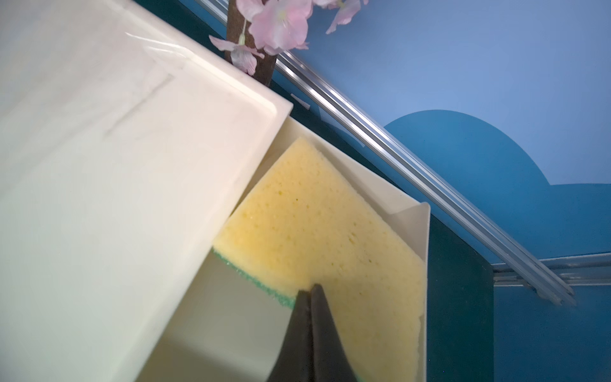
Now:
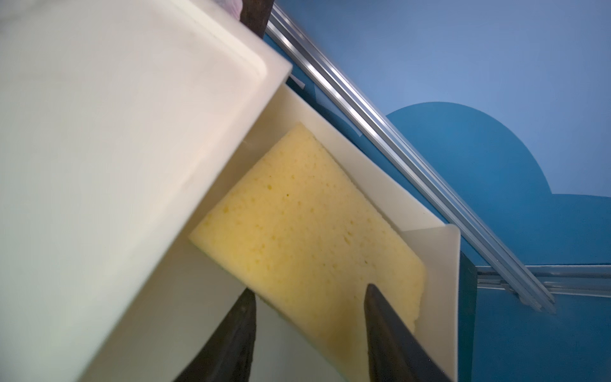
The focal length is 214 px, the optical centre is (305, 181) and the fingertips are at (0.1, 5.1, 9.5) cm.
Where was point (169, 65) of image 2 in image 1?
[218, 116]
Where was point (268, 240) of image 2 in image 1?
[284, 241]
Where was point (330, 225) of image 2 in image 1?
[336, 226]
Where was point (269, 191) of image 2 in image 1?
[280, 196]
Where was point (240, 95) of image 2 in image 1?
[262, 130]
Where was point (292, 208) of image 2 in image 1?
[302, 211]
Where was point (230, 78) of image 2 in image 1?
[253, 118]
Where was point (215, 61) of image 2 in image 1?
[245, 109]
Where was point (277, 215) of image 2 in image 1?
[289, 218]
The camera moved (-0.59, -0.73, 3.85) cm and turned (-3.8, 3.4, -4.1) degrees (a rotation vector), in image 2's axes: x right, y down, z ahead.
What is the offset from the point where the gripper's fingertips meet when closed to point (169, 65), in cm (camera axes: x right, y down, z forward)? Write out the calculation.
Same point in image 1: (218, 116)
Lens distortion: small
With the camera's turn undone = (218, 116) rotated by (3.8, -3.4, 4.1) degrees = (206, 91)
Shift in x = 206 - 169 = 37 px
Pixels from centre = 206 - 305 = -99 px
Depth = (focal length * move right - pixels from centre * move ahead) / shift = (214 * (-0.59) - (-99) * 3.85) / 37 = (-126.26 - (-381.15)) / 37 = 254.89 / 37 = 6.9 cm
Right of the camera: about -4.4 cm
Down from the camera: about -3.5 cm
Offset = (right, down, depth) - fingertips = (-4.4, -3.5, 6.9) - (0.1, 5.1, 9.5) = (-4.5, -8.6, -2.6) cm
Between the fingers? no
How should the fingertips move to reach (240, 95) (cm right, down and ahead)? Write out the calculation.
Same point in image 1: (262, 130)
Lens distortion: small
With the camera's turn undone = (262, 130) rotated by (3.8, -3.4, 4.1) degrees = (252, 110)
Shift in y = 110 - 95 = 15 px
Pixels from centre = 110 - 181 = -71 px
Depth = (focal length * move down - pixels from centre * move ahead) / shift = (214 * (-0.73) - (-71) * 3.85) / 15 = (-156.22 - (-273.35)) / 15 = 117.13 / 15 = 7.8 cm
Right of the camera: about -2.4 cm
Down from the camera: about -2.9 cm
Offset = (right, down, depth) - fingertips = (-2.4, -2.9, 7.8) - (0.1, 5.1, 9.5) = (-2.5, -8.0, -1.7) cm
Between the fingers? no
